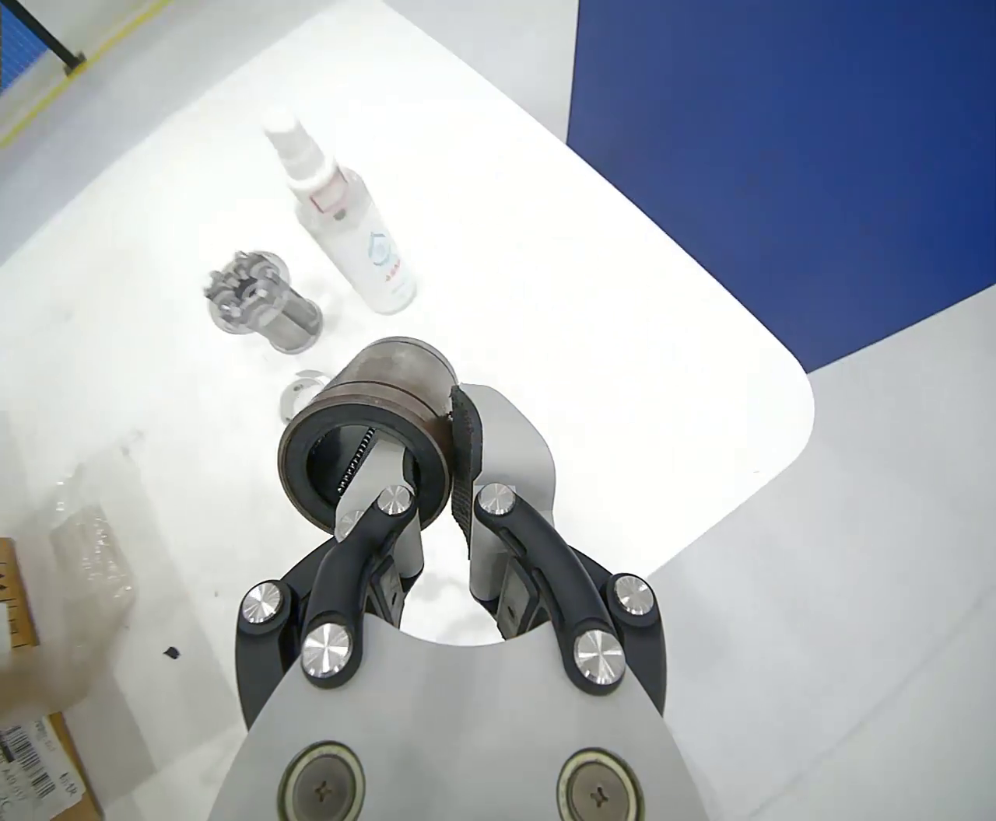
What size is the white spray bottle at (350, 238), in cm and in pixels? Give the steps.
True span ≈ 13.1 cm
Edge pixels: (284, 112), (390, 314)
Span in pixels = √((390 - 284)² + (314 - 112)²) = 228 px
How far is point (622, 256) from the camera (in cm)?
25.6
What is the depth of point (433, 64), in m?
0.334
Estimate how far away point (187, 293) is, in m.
0.310
